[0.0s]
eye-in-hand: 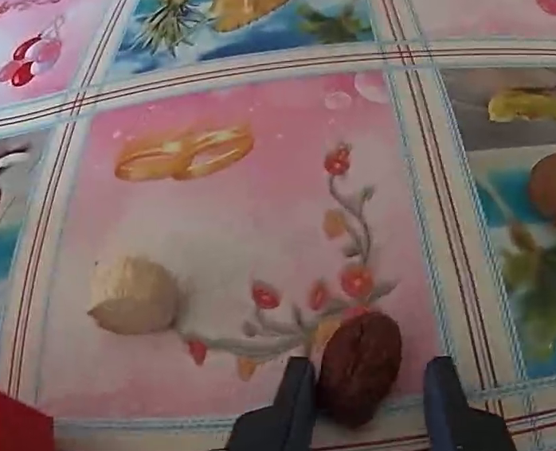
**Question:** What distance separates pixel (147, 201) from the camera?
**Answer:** ~16.1 cm

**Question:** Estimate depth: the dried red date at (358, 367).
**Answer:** ~11.0 cm

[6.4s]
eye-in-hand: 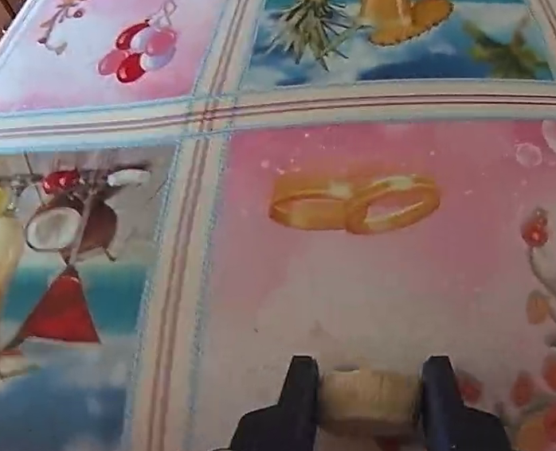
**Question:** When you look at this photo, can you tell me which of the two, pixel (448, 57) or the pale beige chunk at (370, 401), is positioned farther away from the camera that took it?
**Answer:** pixel (448, 57)

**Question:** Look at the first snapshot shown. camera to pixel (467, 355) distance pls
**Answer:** ~11.7 cm

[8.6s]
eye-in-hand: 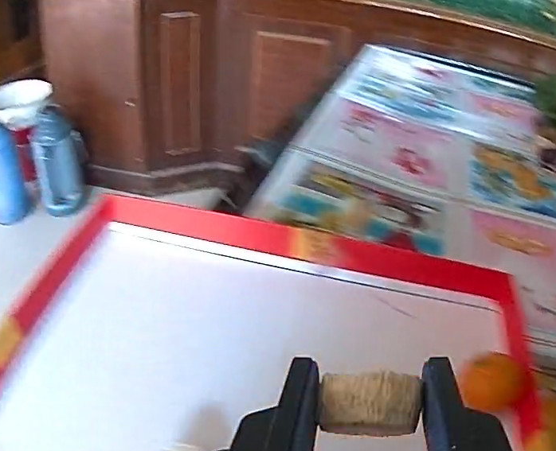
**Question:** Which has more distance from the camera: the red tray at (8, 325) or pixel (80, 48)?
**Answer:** pixel (80, 48)

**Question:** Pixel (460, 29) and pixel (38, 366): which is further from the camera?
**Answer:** pixel (460, 29)

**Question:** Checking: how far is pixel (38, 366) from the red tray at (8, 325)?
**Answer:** ~2.6 cm

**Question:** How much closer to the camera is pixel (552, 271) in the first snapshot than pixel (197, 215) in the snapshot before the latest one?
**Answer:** 3.0 cm

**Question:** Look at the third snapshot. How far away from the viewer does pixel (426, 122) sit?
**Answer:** ~50.5 cm

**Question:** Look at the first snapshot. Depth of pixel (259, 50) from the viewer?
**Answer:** ~19.8 cm

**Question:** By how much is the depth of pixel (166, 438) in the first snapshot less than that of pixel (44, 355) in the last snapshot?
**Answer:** 10.8 cm

